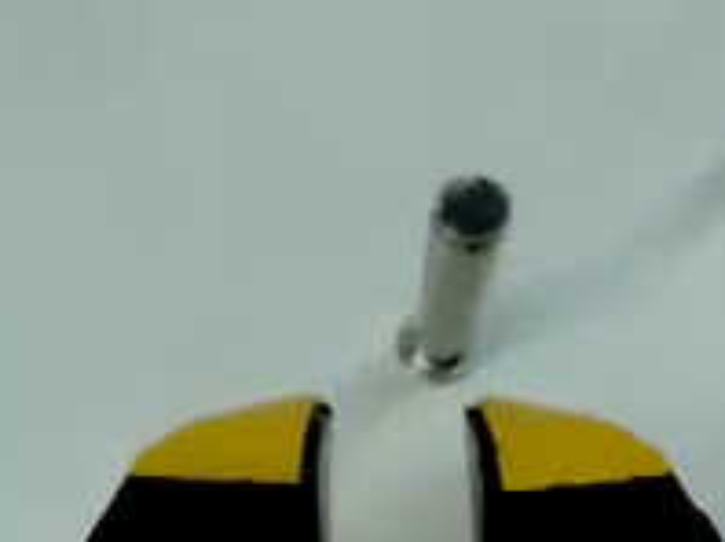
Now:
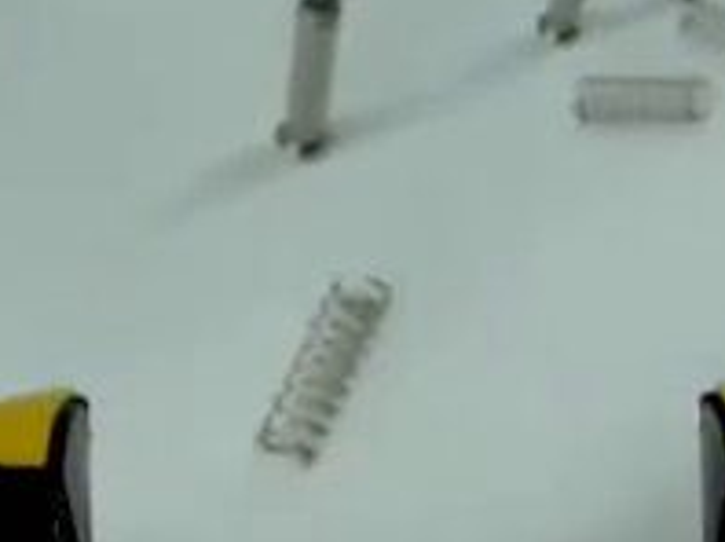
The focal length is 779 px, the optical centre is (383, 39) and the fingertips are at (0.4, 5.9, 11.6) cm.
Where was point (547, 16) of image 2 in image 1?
out of view
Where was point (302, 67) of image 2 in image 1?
[429, 288]
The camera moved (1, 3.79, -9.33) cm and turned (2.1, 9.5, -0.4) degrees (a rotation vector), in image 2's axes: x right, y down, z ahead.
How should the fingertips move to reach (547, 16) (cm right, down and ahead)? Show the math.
In image 1: out of view, so can't triangulate
Estimated depth ≈ 29.4 cm
Right of the camera = (x - centre x) · depth / focal length = (547 - 383) · 29.4 / 779 = 6.2 cm
Down from the camera = (y - centre y) · depth / focal length = (16 - 39) · 29.4 / 779 = -0.9 cm
From the fingertips = (right, down, depth) - fingertips = (6.2, -0.9, 29.4) - (0.4, 5.9, 11.6) = (5.8, -6.8, 17.8) cm
If I closed now, would that point be between the fingertips? no
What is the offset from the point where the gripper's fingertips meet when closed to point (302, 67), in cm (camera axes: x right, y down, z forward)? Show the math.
In image 1: (429, 288)
Lens distortion: small
With the camera's turn undone = (429, 288) rotated by (-2.1, -9.5, 0.4) degrees = (297, 321)
Shift in y = 321 - 67 = 254 px
Pixels from centre = 321 - 39 = 282 px
Depth = (focal length · move down - pixels from centre · move ahead) / shift = (779 · 3.79 - 282 · (-9.33)) / 254 = (2952.41 - (-2631.06)) / 254 = 5583.47 / 254 = 22.0 cm
Right of the camera = (x - centre x) · depth / focal length = (302 - 383) · 22.0 / 779 = -2.3 cm
Down from the camera = (y - centre y) · depth / focal length = (67 - 39) · 22.0 / 779 = 0.8 cm
From the fingertips = (right, down, depth) - fingertips = (-2.3, 0.8, 22.0) - (0.4, 5.9, 11.6) = (-2.7, -5.1, 10.4) cm
If I closed now, would that point be between the fingertips? no
